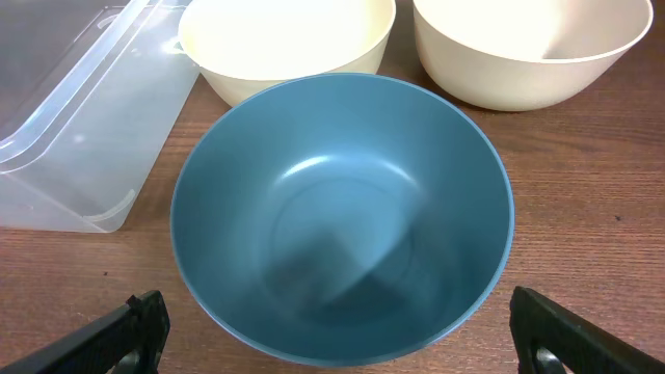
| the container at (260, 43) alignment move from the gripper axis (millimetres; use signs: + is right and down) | -71, -62 |
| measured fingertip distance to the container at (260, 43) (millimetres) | 306 |
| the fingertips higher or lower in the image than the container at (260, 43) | lower |
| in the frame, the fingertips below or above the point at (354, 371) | above |
